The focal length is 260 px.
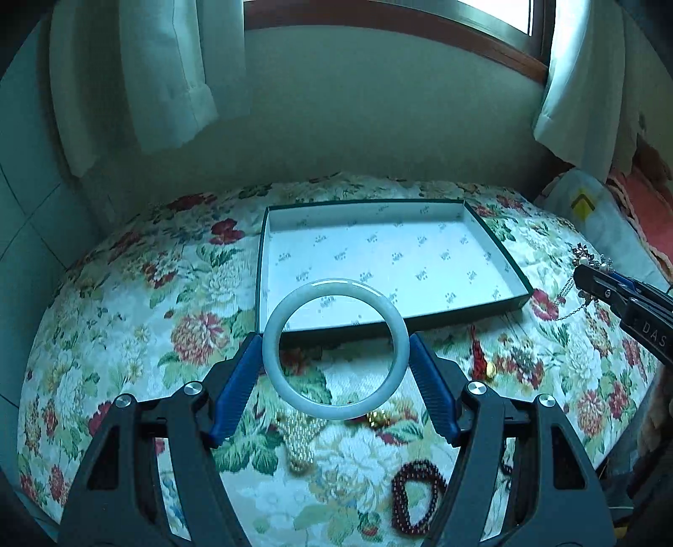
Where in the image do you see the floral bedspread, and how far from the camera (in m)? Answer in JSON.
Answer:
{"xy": [125, 336], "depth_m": 0.241}

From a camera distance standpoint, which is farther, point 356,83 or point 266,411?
point 356,83

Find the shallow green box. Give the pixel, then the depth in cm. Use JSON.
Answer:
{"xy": [496, 252], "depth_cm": 33.4}

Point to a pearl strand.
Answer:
[296,441]

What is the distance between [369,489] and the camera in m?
0.156

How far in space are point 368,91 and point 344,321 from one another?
48.2cm

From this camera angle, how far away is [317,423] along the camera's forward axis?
0.197m

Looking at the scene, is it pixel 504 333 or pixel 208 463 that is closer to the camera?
pixel 208 463

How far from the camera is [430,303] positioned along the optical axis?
293 millimetres

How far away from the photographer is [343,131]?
51.4cm

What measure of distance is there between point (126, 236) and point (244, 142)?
0.322 meters

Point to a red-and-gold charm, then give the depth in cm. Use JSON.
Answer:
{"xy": [480, 358], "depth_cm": 23.3}

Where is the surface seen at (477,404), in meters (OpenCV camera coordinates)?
(0.044, 0.041, 0.064)

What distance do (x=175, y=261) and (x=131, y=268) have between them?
9.0cm

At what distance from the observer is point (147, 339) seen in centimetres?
24.3

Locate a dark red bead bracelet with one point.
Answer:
(414,500)

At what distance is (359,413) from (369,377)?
0.440 feet

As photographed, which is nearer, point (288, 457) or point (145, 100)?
point (288, 457)

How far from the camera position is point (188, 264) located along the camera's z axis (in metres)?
0.332

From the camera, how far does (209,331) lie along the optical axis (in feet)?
0.851

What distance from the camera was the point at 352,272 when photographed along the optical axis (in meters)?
0.324

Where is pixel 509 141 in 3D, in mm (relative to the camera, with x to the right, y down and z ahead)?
(509, -382, 563)
